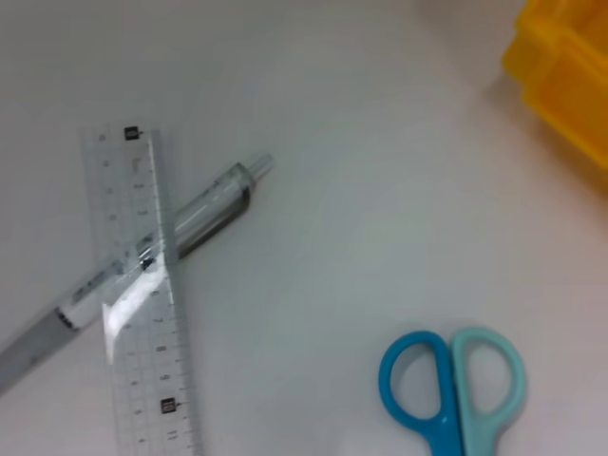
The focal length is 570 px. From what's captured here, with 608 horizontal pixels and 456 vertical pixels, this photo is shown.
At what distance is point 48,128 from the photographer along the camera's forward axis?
0.231 m

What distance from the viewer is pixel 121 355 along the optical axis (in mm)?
210

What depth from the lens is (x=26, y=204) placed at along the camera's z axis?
0.733 ft

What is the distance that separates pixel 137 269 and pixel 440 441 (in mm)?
124

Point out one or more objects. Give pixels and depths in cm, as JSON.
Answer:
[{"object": "ruler", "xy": [142, 295], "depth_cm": 21.2}]

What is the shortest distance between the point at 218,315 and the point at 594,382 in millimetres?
139

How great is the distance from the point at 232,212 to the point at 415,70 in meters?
0.095

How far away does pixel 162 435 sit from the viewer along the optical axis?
20.5 centimetres

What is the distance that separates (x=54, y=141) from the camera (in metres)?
0.229

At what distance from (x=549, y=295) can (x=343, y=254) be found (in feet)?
0.258

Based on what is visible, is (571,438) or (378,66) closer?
(571,438)

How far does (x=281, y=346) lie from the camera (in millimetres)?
213

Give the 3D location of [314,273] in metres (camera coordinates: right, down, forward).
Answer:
(0.002, 0.017, 0.219)

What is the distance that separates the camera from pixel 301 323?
0.214m

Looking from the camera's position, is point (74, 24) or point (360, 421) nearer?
point (360, 421)

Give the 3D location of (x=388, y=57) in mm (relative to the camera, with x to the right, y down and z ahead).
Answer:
(32, -71, 239)

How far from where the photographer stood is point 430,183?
8.93 inches
